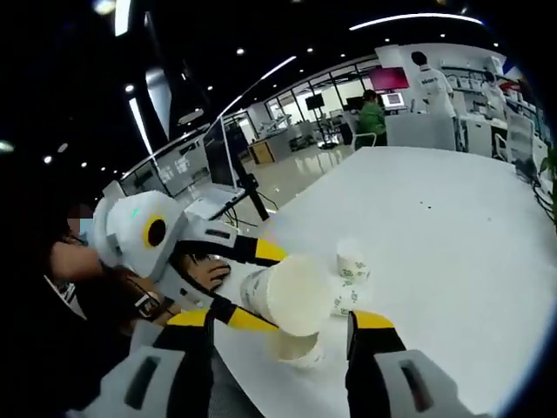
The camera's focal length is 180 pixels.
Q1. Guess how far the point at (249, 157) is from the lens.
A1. 537.2 cm

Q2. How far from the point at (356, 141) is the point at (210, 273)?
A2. 210.7 cm

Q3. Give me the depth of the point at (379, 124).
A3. 158.4 cm

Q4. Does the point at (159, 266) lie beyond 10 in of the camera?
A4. no

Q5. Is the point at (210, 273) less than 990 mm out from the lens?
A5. yes

